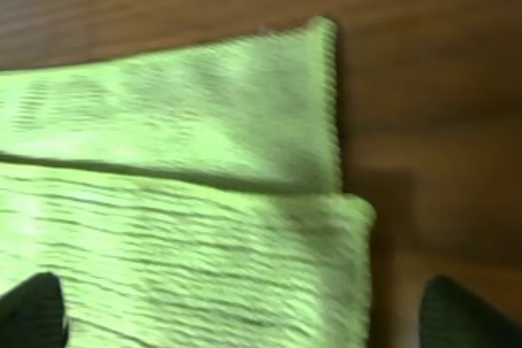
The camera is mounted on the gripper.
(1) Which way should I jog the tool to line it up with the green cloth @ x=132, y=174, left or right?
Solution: For the green cloth @ x=132, y=174, it's left.
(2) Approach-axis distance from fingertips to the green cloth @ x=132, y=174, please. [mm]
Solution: Approximately 70 mm.
